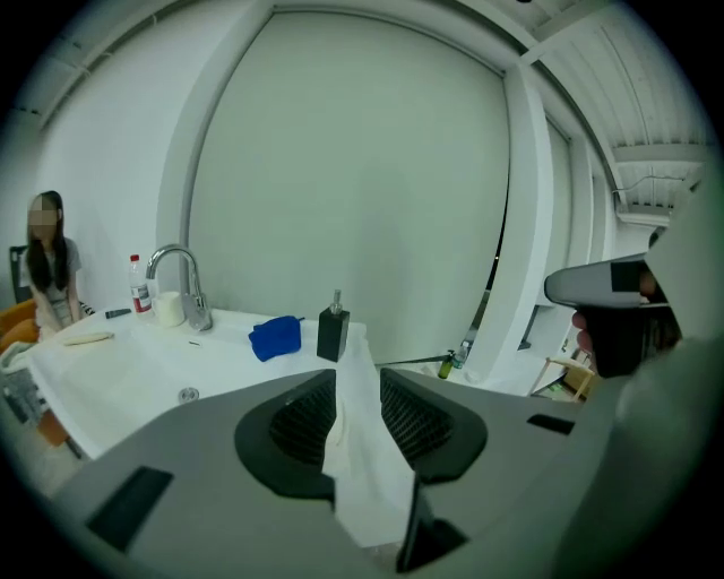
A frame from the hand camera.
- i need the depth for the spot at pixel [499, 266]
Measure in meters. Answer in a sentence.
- The range from the camera to the spot at pixel [499, 266] is 0.911 m.
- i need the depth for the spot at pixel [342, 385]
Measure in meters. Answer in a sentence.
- The range from the camera to the spot at pixel [342, 385] is 0.381 m.
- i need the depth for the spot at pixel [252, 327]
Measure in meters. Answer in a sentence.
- The range from the camera to the spot at pixel [252, 327] is 0.499 m.
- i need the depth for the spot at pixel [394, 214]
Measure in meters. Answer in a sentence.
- The range from the camera to the spot at pixel [394, 214] is 0.713 m.
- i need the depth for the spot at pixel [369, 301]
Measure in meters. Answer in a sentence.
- The range from the camera to the spot at pixel [369, 301] is 0.803 m.
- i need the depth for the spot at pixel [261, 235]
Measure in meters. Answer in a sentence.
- The range from the camera to the spot at pixel [261, 235] is 0.629 m.
